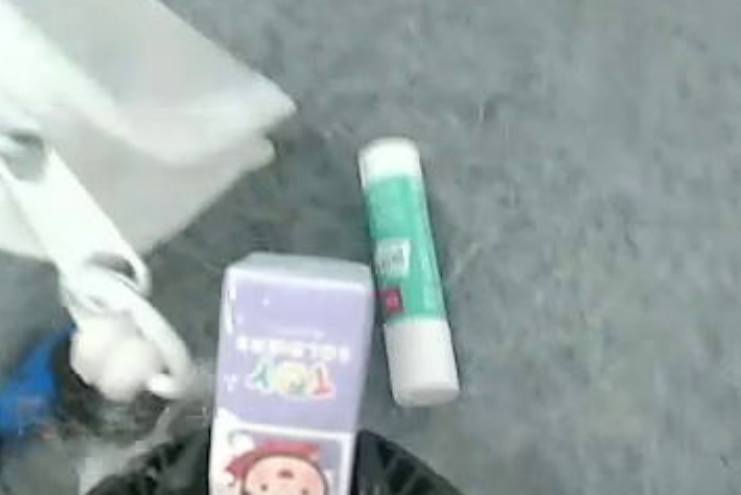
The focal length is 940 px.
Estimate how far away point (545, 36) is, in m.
0.341
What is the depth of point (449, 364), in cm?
28.0
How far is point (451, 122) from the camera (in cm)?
32.3
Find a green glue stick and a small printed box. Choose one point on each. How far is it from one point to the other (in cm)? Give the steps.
Green glue stick: at (405, 295), depth ≈ 28.4 cm
Small printed box: at (295, 354), depth ≈ 11.8 cm
Gap across the image ≈ 2.8 cm
Depth gap = 28.4 − 11.8 = 16.6 cm
Total distance = √(gap across the image² + depth gap²) = √(2.8² + 16.6²) = 16.8 cm
